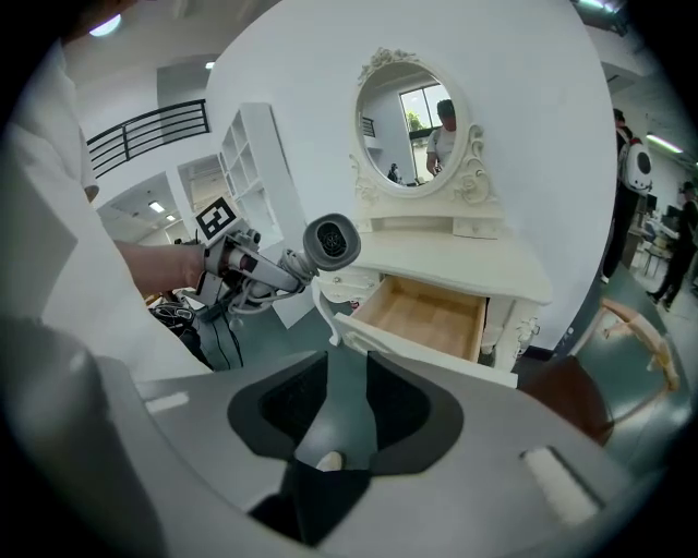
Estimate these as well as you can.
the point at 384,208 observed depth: 32 in.
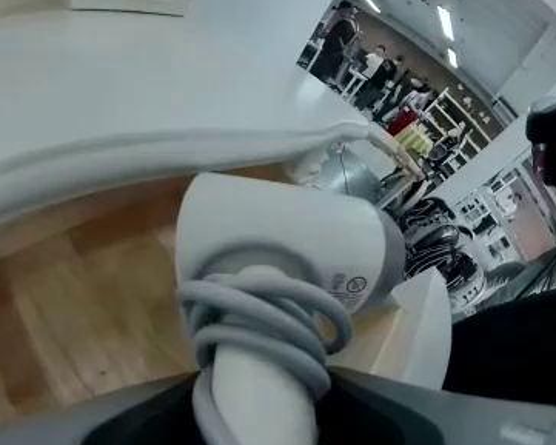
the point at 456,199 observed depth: 69 in.
